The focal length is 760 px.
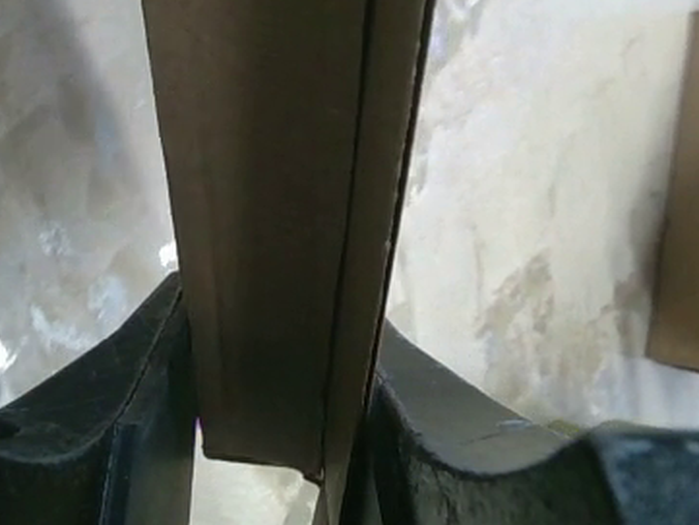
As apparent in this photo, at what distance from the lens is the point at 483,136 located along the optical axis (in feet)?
1.23

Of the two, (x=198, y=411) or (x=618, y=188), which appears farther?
(x=618, y=188)

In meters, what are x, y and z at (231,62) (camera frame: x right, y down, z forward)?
(-0.012, -0.021, 0.078)

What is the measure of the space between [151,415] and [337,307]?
0.03 metres

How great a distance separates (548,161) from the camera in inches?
16.92

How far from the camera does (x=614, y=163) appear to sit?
49.8 centimetres

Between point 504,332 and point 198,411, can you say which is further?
point 504,332

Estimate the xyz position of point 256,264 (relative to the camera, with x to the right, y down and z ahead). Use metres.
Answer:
(-0.012, 0.000, 0.099)

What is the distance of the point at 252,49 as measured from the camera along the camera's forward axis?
7.7cm

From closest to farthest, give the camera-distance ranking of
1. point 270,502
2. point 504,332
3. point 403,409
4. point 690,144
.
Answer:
point 403,409 → point 270,502 → point 504,332 → point 690,144

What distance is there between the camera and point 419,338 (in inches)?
14.03

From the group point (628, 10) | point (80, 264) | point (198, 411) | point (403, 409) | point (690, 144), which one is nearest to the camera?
point (403, 409)

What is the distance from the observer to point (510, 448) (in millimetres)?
42

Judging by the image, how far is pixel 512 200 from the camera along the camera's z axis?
0.41 meters

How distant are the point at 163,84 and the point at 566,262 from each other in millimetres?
408

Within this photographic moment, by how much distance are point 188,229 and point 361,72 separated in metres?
0.03

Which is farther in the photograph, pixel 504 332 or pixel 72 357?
pixel 504 332

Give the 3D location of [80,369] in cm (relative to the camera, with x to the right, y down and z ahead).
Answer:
(-3.3, 1.3, 9.3)

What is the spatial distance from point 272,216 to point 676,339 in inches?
20.95

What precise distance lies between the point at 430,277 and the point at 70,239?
18.5cm

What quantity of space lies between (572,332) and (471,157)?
0.16m

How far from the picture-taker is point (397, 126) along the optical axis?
0.261 feet

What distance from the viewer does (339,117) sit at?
0.08 metres
